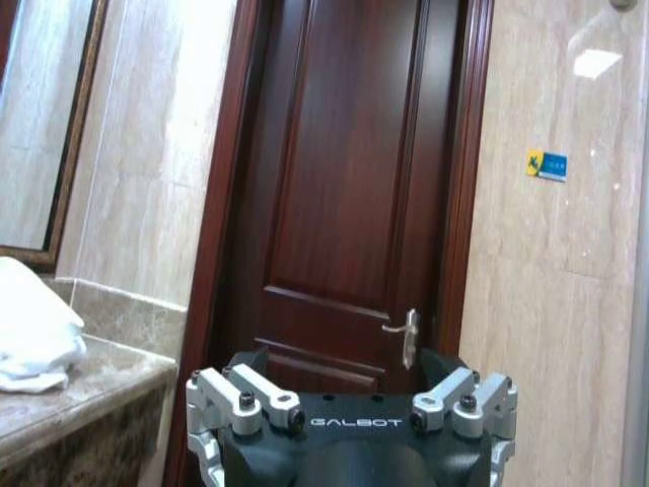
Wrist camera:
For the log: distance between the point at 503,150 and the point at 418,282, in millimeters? It's about 400 millimeters.
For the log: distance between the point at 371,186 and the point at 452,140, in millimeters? It's about 277 millimeters.
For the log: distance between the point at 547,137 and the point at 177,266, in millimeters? It's about 1170 millimeters.
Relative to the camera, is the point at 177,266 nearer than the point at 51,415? no
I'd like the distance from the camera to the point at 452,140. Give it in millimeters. The point at 452,140 sits about 1060 millimeters away.
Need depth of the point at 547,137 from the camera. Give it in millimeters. 1025 millimeters, roughly.
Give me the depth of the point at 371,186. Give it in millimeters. Close to 1113 millimeters.
